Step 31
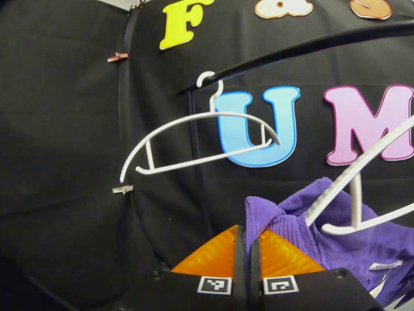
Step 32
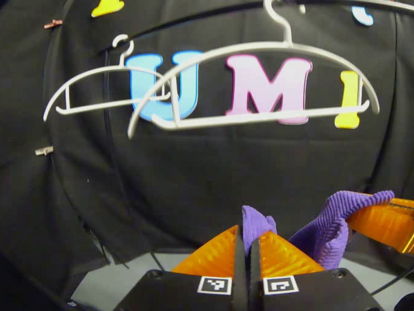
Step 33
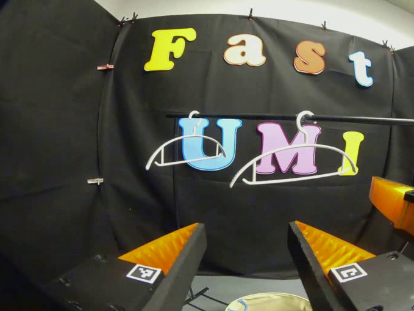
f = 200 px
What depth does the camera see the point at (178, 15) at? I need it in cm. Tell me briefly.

93.0 cm from the camera.

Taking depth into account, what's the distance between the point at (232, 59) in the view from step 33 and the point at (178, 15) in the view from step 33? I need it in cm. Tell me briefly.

Around 52.4 cm.

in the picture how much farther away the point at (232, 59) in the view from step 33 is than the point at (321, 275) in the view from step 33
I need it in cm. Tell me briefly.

Looks like 88.4 cm.

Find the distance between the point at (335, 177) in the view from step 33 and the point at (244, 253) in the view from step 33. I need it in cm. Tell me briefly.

Approximately 77.3 cm.

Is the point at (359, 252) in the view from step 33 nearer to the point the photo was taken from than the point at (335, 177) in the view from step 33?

yes

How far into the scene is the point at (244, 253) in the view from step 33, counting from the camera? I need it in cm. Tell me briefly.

Close to 108.9 cm.

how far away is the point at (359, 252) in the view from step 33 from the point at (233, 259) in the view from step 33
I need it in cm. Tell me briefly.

I'd say 125.9 cm.

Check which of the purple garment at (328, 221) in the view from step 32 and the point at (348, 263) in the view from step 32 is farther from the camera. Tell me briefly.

The point at (348, 263) in the view from step 32.

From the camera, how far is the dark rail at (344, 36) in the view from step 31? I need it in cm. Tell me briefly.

Depth: 13.0 cm.

